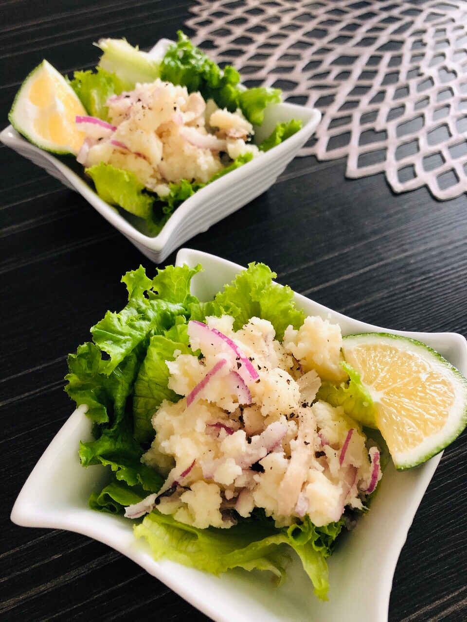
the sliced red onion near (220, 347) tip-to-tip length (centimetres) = 3
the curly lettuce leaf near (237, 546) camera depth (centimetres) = 26
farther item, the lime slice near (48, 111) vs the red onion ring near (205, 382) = lime slice
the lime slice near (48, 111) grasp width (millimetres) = 37
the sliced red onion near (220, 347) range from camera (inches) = 10
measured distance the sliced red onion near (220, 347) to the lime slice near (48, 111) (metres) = 0.19
